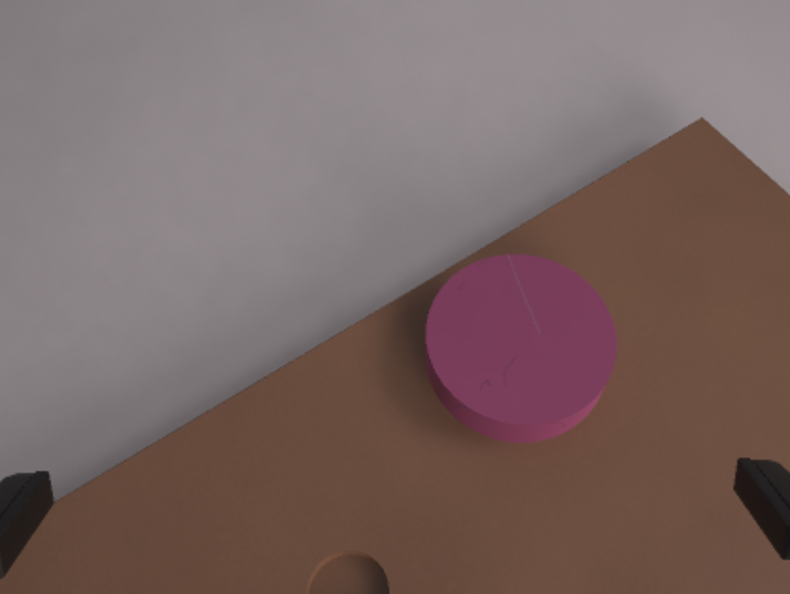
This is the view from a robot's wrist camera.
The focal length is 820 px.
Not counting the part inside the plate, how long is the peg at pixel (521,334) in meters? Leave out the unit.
0.010

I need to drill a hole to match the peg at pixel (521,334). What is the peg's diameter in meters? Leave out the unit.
0.038

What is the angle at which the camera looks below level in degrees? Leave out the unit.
60

